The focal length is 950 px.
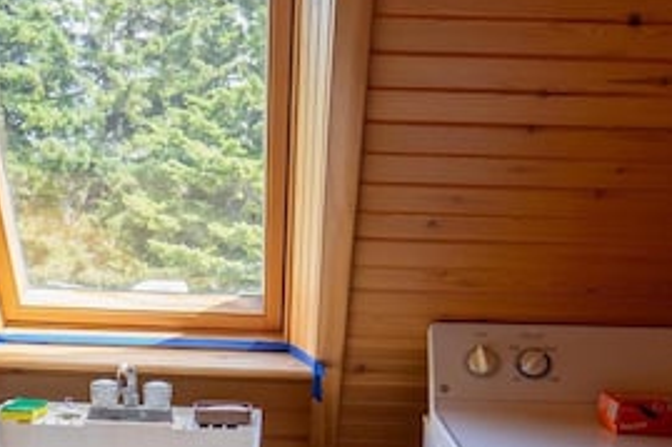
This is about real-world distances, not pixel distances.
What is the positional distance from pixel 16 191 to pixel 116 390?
1.96 feet

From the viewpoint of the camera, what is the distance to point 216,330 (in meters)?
2.39

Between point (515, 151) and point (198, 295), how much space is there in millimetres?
962

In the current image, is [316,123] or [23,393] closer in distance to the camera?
[316,123]

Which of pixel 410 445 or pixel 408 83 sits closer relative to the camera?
pixel 408 83

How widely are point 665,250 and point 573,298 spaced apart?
0.21 meters

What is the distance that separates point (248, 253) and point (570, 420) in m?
0.88

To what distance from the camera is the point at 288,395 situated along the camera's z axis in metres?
2.25

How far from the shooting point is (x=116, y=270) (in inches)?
92.4

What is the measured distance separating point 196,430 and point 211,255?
551mm

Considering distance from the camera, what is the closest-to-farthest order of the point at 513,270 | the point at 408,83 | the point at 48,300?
1. the point at 408,83
2. the point at 513,270
3. the point at 48,300

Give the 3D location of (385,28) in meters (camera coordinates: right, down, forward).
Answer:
(0.08, -0.32, 1.61)

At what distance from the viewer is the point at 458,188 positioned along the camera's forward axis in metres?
1.84

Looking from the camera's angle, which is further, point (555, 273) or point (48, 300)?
point (48, 300)

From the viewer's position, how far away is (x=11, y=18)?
6.65 ft

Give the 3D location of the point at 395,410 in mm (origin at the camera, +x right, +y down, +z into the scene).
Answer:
(139, 438, 2199)

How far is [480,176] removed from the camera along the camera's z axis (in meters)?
1.82

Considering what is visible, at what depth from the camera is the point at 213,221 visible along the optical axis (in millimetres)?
2302

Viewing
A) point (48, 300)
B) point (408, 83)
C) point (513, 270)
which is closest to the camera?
point (408, 83)

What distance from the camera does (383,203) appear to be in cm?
185

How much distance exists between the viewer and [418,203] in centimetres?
186

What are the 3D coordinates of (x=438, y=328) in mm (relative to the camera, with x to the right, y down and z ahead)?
(216, 224, 2016)

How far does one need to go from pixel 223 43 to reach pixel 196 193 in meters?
0.38
